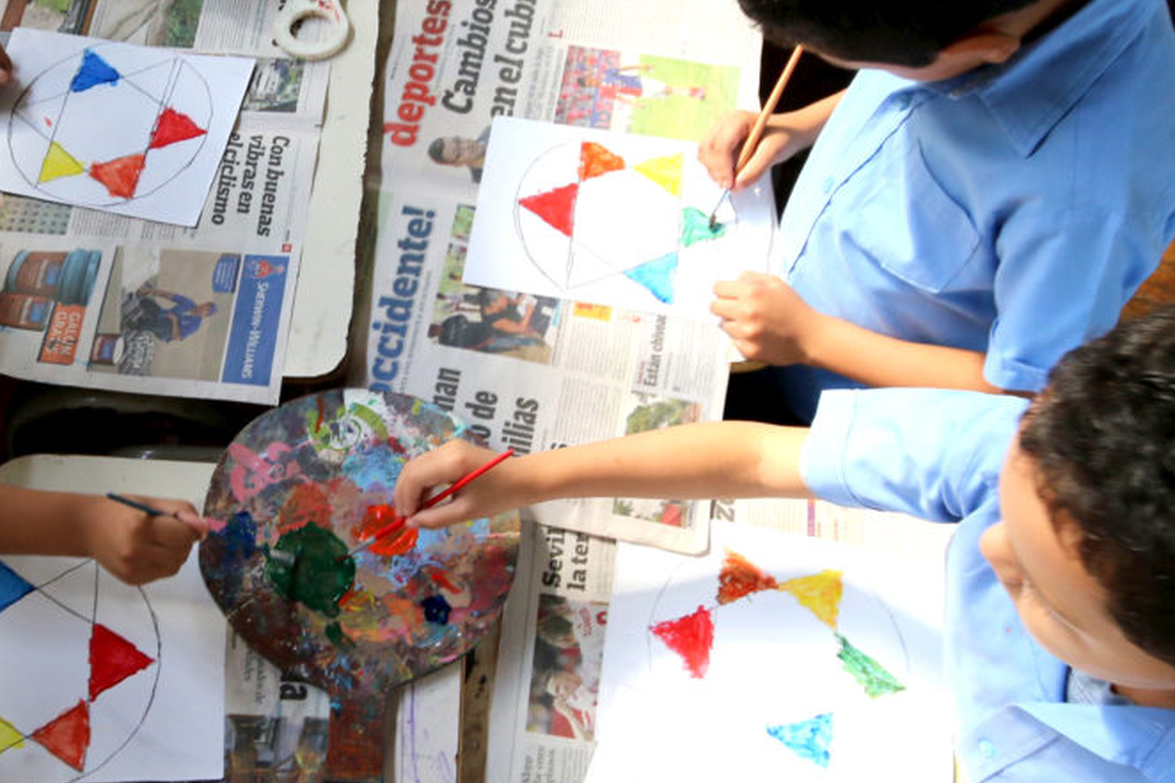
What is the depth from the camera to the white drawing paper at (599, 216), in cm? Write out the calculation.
Edge pixels: (476, 201), (771, 244)
Physical span parallel to the image plane ≈ 28.9 cm
Span in pixels = √((771 − 476)² + (244 − 201)²) = 298 px
Focal length ≈ 1140 px
Depth = focal length × physical span ÷ span in pixels = 1140 × 28.9 ÷ 298 = 110.6 cm
